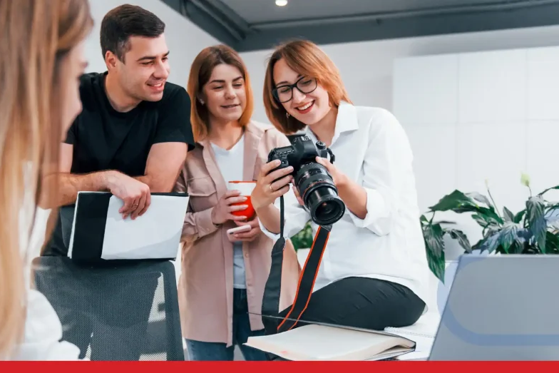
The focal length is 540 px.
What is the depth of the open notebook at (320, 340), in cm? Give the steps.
Endpoints: (245, 343), (415, 343)
Actual span ≈ 30.6 cm
Span in pixels = 415 − 245 = 170 px
Depth = focal length × actual span ÷ span in pixels = 540 × 30.6 ÷ 170 = 97.2 cm
